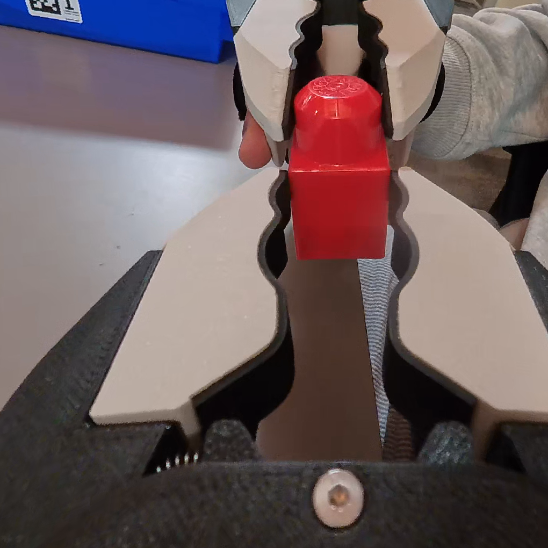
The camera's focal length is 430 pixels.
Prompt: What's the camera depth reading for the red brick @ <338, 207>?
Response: I'd say 13.1 centimeters.

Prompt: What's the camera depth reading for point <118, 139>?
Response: I'd say 30.0 centimeters.

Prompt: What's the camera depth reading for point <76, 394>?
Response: I'd say 7.5 centimeters.

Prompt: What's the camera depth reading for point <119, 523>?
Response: I'd say 5.7 centimeters.

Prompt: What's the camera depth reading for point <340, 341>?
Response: I'd say 22.1 centimeters.

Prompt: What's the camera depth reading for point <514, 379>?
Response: I'd say 6.5 centimeters.

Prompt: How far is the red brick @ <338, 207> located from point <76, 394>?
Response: The distance is about 8.4 centimeters.

